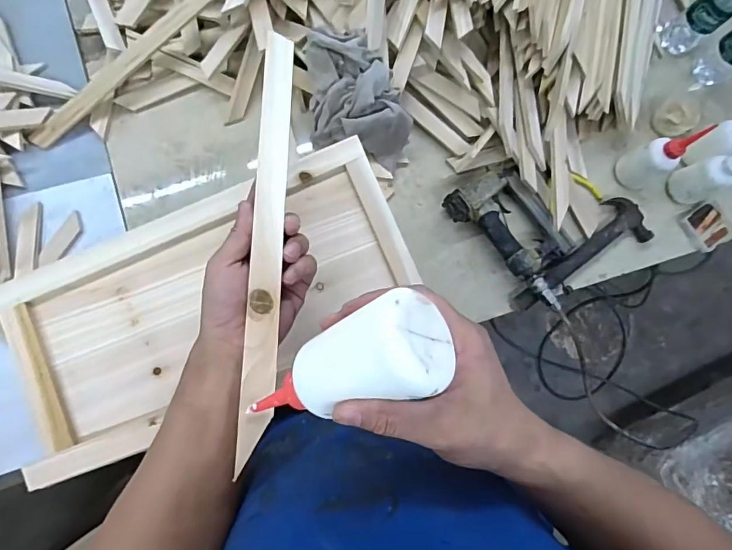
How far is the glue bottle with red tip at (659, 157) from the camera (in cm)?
74.5
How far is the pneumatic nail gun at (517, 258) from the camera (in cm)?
75.1
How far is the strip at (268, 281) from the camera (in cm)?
40.5
